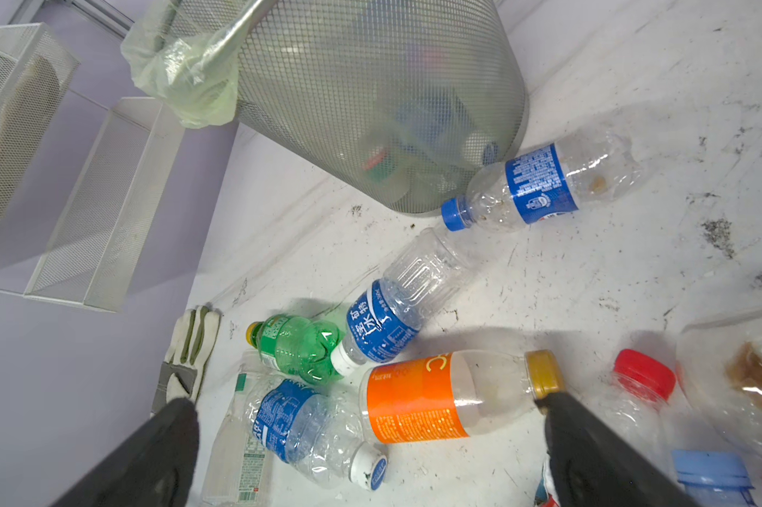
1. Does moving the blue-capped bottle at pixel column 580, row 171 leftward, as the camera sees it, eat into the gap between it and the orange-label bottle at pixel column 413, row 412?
yes
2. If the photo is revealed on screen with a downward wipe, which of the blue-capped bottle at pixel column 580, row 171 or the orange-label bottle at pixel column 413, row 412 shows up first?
the blue-capped bottle
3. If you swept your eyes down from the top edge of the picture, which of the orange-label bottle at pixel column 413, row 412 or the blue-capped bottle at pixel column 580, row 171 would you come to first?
the blue-capped bottle
